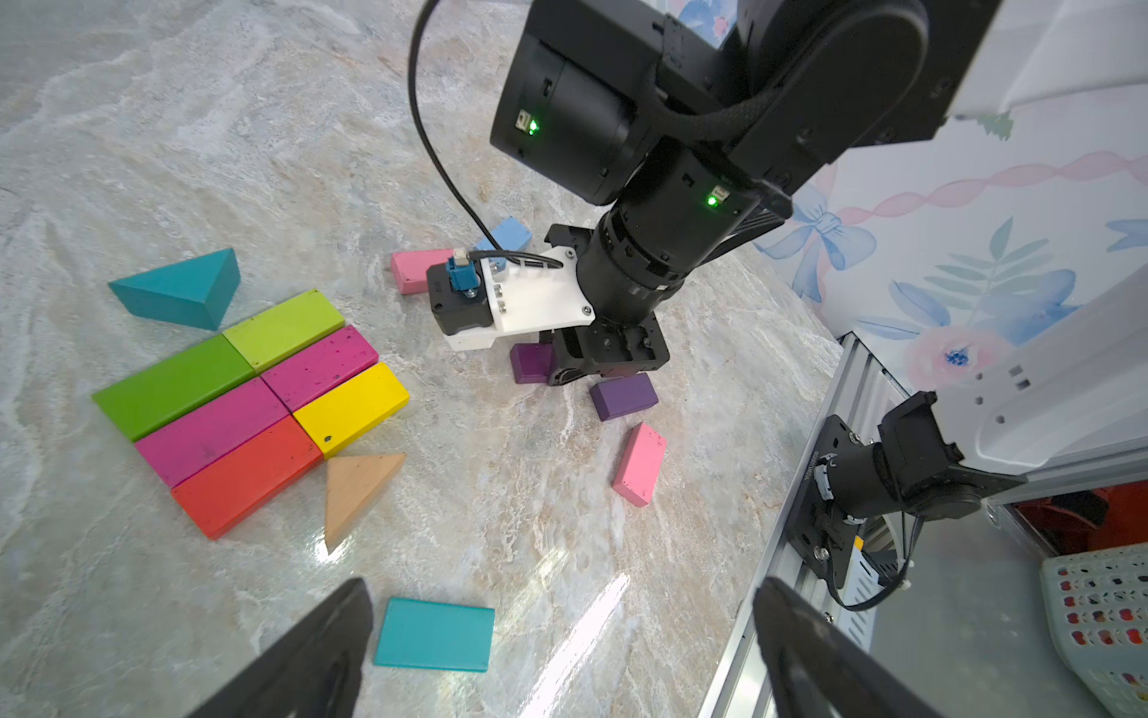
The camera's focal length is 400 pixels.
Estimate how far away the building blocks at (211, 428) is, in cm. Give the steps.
True span ~ 2.9 cm
Endpoints: (199, 408), (227, 454)
Span in the image = sqrt((227 - 199)**2 + (454 - 408)**2) = 54 px
Distance from the camera = focal length * true span / span in the image = 400 * 2.9 / 54 = 21.5 cm
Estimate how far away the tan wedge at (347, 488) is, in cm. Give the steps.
True span ~ 2.8 cm
Endpoints: (326, 472), (368, 505)
Span in the image = sqrt((368 - 326)**2 + (505 - 472)**2) = 53 px
Distance from the camera = focal length * true span / span in the image = 400 * 2.8 / 53 = 21.1 cm
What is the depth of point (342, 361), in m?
0.261
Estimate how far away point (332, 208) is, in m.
0.323
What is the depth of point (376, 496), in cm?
25.0
